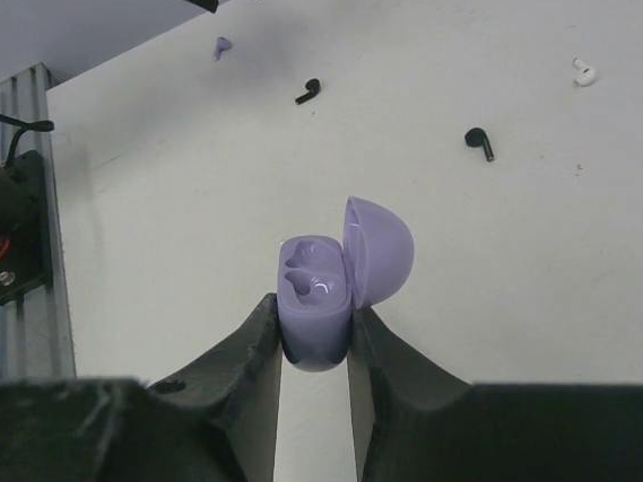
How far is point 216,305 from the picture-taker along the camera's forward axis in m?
0.336

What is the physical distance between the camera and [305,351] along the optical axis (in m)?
0.117

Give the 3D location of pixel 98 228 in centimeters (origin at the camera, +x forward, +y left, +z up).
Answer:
(41.5, 21.1, 1.2)

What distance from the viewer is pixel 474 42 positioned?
434 mm

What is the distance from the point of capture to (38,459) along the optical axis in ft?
0.099

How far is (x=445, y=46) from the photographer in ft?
1.446

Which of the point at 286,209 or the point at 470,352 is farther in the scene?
the point at 286,209

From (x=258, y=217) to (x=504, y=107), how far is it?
0.231 metres

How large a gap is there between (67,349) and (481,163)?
1.195 ft

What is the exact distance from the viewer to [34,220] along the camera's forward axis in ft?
1.412

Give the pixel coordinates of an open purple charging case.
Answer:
[316,281]

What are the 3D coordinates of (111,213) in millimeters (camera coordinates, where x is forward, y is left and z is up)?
(422, 202, 26)

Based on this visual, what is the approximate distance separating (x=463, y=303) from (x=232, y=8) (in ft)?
1.660

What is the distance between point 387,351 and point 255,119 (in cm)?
39.1

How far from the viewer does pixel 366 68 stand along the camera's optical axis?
45.1cm

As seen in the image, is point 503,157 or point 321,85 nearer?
point 503,157

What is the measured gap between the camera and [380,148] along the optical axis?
0.386 metres

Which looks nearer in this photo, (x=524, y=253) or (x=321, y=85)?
(x=524, y=253)
